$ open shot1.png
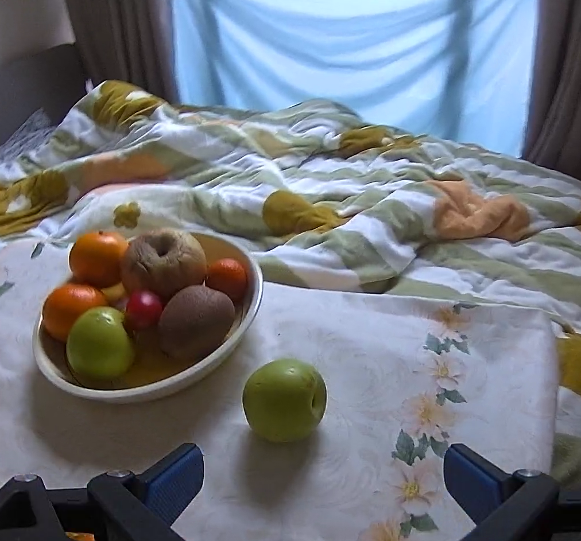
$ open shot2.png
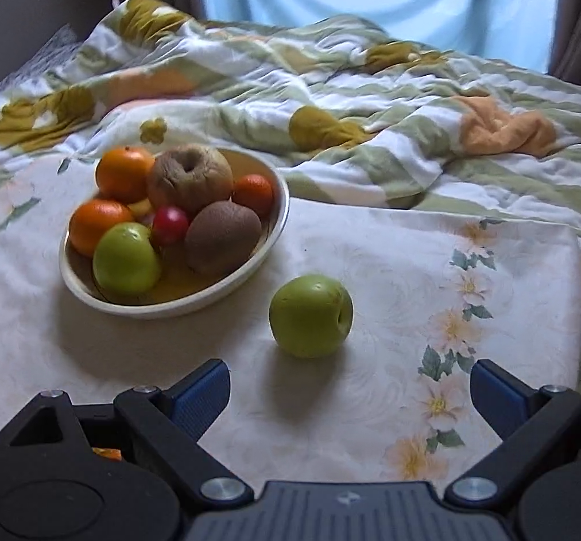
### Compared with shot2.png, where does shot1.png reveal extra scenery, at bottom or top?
top

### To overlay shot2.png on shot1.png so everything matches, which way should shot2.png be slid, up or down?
down

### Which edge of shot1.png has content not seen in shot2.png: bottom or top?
top

